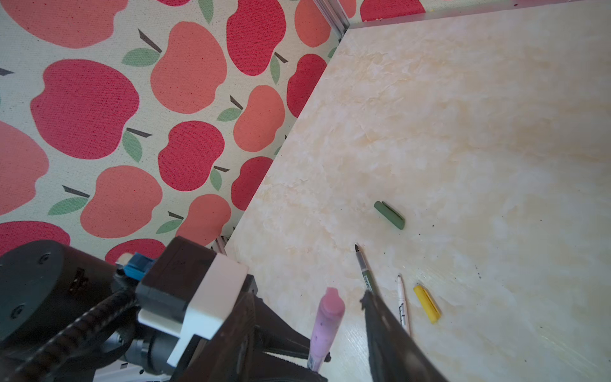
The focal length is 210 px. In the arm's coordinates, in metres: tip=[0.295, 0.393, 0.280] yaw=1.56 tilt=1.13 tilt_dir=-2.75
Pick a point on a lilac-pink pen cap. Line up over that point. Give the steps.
Lilac-pink pen cap: at (332, 307)
Spot straight below the gripper: (326, 303)
Offset right in the picture: about 0.003 m
Offset up in the picture: about -0.001 m
Picture right, in the arm's axes = (cos(yaw), sin(yaw)) = (cos(1.56), sin(1.56)) = (0.011, 1.000)
Picture up, in the arm's axes = (-sin(yaw), cos(yaw)) = (-1.000, 0.011)
Move = offset right * picture right + offset up * picture up = 0.003 * (0.011, 1.000) + (-0.001) * (-1.000, 0.011) = (0.001, 0.003) m
New position = tip + move = (0.295, 0.393) + (0.001, 0.003) = (0.296, 0.396) m
Distance to move = sqrt(0.001^2 + 0.003^2) = 0.003 m
Lined up before the move (within 0.02 m)? 0.003 < 0.02, so yes
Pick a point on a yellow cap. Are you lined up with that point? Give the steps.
Yellow cap: at (425, 299)
Spot straight below the gripper: (326, 303)
Offset right in the picture: about -0.012 m (measured in the arm's xy plane; from this camera angle, the point appears right of the landing spot)
Offset up in the picture: about 0.009 m
Picture right, in the arm's axes = (cos(yaw), sin(yaw)) = (cos(1.56), sin(1.56)) = (0.011, 1.000)
Picture up, in the arm's axes = (-sin(yaw), cos(yaw)) = (-1.000, 0.011)
Move = offset right * picture right + offset up * picture up = -0.012 * (0.011, 1.000) + 0.009 * (-1.000, 0.011) = (-0.009, -0.012) m
New position = tip + move = (0.295, 0.393) + (-0.009, -0.012) = (0.286, 0.381) m
Distance to move = sqrt((-0.009)^2 + (-0.012)^2) = 0.015 m
Lined up (within 0.02 m)? 0.015 < 0.02, so yes
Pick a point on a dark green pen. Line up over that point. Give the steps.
Dark green pen: at (366, 271)
Spot straight below the gripper: (326, 303)
Offset right in the picture: about -0.090 m (measured in the arm's xy plane; from this camera angle, the point appears right of the landing spot)
Offset up in the picture: about 0.048 m
Picture right, in the arm's axes = (cos(yaw), sin(yaw)) = (cos(1.56), sin(1.56)) = (0.011, 1.000)
Picture up, in the arm's axes = (-sin(yaw), cos(yaw)) = (-1.000, 0.011)
Move = offset right * picture right + offset up * picture up = -0.090 * (0.011, 1.000) + 0.048 * (-1.000, 0.011) = (-0.049, -0.089) m
New position = tip + move = (0.295, 0.393) + (-0.049, -0.089) = (0.246, 0.304) m
Distance to move = sqrt((-0.049)^2 + (-0.089)^2) = 0.102 m
Lined up before the move (within 0.02 m)? 0.102 >= 0.02, so no
